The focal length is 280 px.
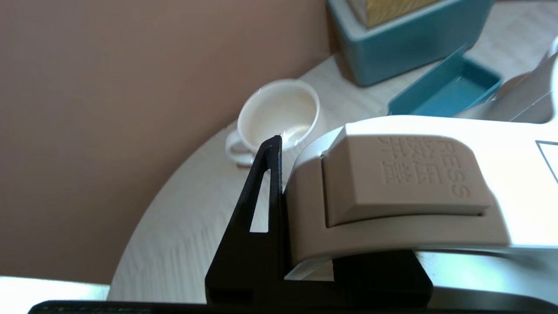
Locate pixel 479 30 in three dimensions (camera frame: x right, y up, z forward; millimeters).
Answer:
(251, 163, 351)

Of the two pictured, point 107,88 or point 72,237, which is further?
point 72,237

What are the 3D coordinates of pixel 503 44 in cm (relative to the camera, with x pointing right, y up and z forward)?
(29.1, 15.1, 36.4)

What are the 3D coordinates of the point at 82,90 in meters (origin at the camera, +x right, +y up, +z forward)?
(-0.231, 0.083, 0.328)

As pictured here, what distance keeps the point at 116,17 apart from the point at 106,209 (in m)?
0.305

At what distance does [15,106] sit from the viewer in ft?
1.012

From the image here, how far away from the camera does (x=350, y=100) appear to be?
0.405 meters

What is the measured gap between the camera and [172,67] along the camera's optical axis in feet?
1.183

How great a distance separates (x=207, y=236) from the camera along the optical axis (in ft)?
1.309

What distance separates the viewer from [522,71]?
342 millimetres

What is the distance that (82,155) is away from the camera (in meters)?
0.380

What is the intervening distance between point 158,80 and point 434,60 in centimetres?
37.0

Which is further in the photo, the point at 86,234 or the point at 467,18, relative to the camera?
the point at 86,234

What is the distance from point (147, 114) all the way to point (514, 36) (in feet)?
1.630

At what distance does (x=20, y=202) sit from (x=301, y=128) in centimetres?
39.4

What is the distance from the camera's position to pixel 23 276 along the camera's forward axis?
1.540 feet

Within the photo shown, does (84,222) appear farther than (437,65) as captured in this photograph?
Yes

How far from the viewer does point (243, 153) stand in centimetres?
37.8

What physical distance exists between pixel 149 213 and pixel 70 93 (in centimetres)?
20.5

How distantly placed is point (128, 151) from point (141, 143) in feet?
0.068

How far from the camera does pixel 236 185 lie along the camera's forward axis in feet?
1.364
